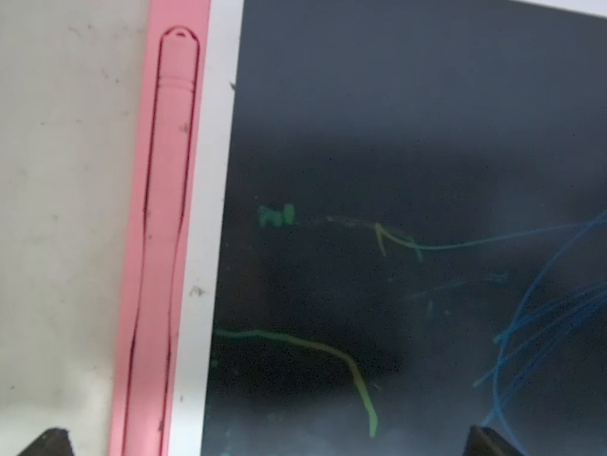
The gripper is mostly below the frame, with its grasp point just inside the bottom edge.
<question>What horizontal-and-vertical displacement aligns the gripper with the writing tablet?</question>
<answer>right by 6.6 cm and up by 4.0 cm</answer>
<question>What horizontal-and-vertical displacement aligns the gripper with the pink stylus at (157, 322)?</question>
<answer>left by 2.6 cm and up by 1.7 cm</answer>
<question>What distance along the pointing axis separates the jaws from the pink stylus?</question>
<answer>2.1 cm</answer>
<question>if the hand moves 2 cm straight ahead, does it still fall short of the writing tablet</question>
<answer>yes</answer>
